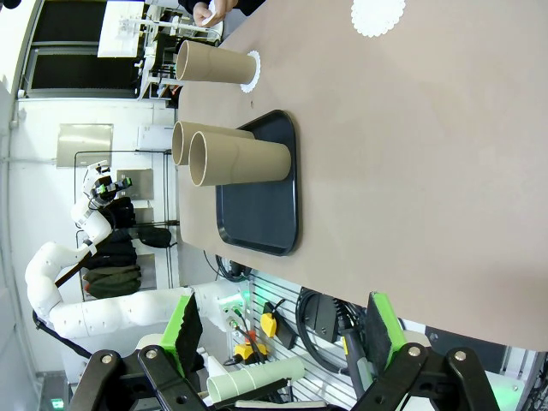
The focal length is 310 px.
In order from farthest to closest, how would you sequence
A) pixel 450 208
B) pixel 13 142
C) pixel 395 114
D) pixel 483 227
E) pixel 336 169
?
1. pixel 13 142
2. pixel 336 169
3. pixel 395 114
4. pixel 450 208
5. pixel 483 227

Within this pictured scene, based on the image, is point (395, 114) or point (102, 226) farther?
point (102, 226)

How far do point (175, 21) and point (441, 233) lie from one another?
3.219 m

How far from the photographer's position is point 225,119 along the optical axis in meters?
0.757

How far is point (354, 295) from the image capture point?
417 millimetres

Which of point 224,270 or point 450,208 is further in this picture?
point 224,270

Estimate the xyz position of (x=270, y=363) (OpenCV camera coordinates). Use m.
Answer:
(-0.012, 0.394, 0.747)

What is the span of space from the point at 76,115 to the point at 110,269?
6.961ft

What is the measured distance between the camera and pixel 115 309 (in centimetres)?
81.5

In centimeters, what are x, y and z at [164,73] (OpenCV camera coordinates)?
(-110.0, -140.2, 273.3)

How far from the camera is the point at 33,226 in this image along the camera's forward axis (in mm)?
3213

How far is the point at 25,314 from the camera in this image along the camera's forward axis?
3.147 meters

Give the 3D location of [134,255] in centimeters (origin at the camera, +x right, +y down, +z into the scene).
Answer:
(-187.0, 55.9, 378.5)

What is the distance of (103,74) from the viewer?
139.40 inches

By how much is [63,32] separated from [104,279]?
11.423 ft

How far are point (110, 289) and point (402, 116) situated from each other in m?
4.117

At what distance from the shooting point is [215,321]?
999mm

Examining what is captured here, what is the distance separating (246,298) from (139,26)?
3047 mm

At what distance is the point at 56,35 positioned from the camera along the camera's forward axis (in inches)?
116.60

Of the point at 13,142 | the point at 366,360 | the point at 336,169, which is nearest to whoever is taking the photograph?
the point at 336,169

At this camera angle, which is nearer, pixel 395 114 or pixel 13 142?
pixel 395 114

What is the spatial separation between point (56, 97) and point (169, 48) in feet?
6.322

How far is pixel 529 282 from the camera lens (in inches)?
8.49
